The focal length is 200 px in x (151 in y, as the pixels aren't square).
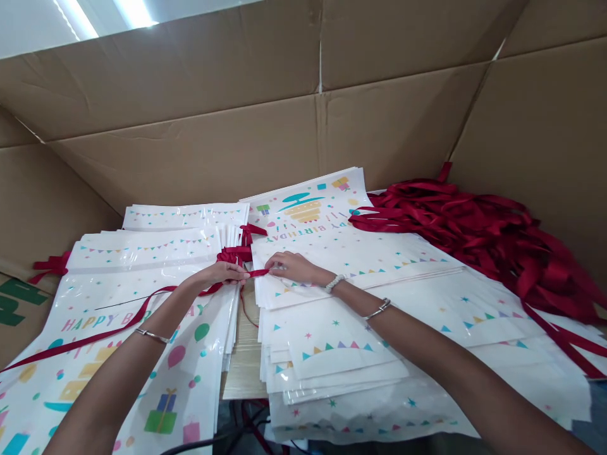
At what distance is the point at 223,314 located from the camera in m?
0.380

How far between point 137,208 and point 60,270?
0.938 ft

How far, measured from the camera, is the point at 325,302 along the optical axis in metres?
0.375

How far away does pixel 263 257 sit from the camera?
1.641ft

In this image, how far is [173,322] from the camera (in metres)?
0.299

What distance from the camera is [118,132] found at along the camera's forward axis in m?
0.428

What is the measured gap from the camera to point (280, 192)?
64.7 cm

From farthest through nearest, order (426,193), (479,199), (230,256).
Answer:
(426,193) → (479,199) → (230,256)

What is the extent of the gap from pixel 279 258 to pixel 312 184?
1.159 ft

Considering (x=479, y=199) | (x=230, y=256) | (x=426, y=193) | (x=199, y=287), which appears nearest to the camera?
(x=199, y=287)

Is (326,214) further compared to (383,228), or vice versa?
(326,214)

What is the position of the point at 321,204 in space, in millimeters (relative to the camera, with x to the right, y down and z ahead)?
(54, -101, 684)

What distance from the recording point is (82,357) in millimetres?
309

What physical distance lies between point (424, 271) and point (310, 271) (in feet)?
0.742

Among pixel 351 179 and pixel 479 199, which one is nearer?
pixel 479 199

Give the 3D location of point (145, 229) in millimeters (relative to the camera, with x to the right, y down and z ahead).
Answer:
(-497, 8, 552)

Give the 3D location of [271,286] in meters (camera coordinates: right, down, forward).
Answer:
(-0.070, 0.166, 0.409)

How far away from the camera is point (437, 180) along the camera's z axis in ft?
2.179

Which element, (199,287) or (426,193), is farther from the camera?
(426,193)

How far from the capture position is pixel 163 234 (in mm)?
510

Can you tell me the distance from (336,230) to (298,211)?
168 mm

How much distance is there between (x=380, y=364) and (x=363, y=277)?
0.572ft

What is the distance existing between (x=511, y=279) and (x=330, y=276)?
338 millimetres
